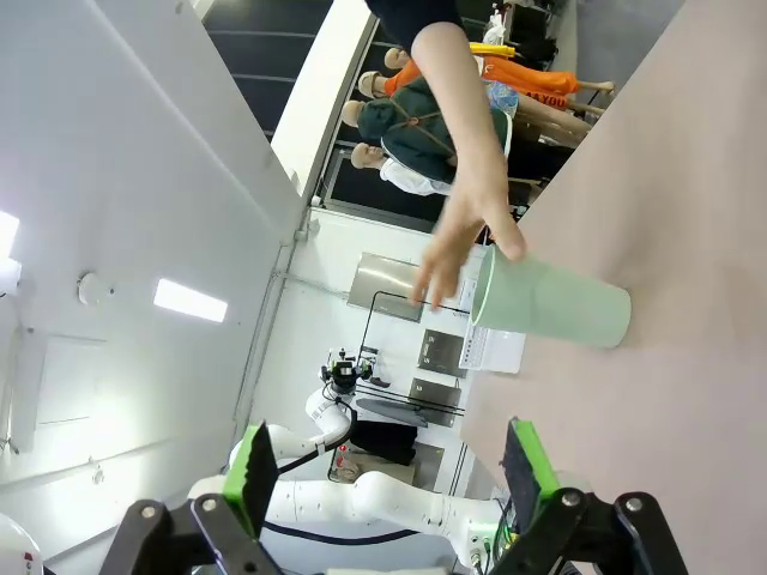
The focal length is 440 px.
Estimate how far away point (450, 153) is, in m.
2.03
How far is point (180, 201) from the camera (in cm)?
229.9
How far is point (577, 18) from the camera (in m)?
3.33
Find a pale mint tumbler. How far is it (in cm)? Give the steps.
Position in the image: (529, 296)
Edge pixels: (544, 336), (561, 268)
Apparent size = √((561 - 544)² + (336 - 268)²) = 70 px
True size ≈ 7.0 cm
Distance = focal length · true size / apparent size = 440 · 7.0 / 70 = 44.0 cm
